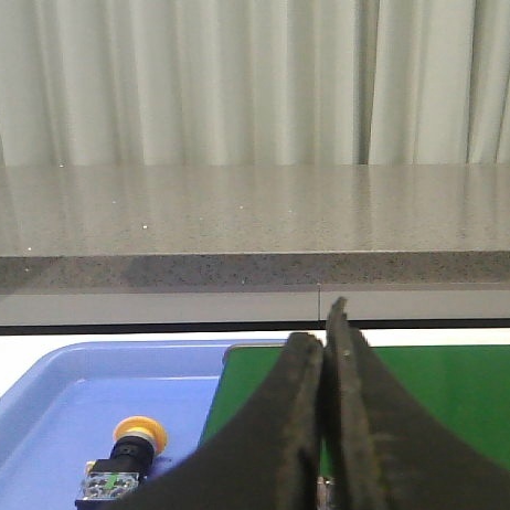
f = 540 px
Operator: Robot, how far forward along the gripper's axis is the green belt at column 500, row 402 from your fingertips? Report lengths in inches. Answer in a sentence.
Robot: Depth-wise, along the approach, the green belt at column 500, row 402 lies in front of the fingers by 8.2 in.
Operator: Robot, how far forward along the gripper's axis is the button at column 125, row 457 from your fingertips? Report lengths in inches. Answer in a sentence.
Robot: Depth-wise, along the approach, the button at column 125, row 457 lies in front of the fingers by 7.9 in.
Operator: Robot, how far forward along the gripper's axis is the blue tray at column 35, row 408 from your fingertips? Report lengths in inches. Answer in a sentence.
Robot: Depth-wise, along the approach, the blue tray at column 35, row 408 lies in front of the fingers by 11.2 in.
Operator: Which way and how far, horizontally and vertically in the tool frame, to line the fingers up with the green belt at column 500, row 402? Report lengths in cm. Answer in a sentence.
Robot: In the gripper's own frame, pointing the fingers straight at the green belt at column 500, row 402 calls for a shift of 12.2 cm to the right and 15.8 cm down.
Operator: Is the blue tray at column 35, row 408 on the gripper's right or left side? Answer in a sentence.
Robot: To bring the tool in line with the blue tray at column 35, row 408, nudge it left.
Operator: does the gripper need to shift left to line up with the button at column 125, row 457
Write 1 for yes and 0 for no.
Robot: 1
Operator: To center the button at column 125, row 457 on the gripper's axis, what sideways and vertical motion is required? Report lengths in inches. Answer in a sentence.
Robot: Aligning the claw with the button at column 125, row 457 in the tool frame takes 5.2 in to the left and 7.6 in down.
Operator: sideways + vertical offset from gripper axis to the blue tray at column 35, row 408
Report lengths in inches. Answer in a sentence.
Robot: The sideways and vertical offset from the gripper's axis to the blue tray at column 35, row 408 is 9.2 in to the left and 8.5 in down.
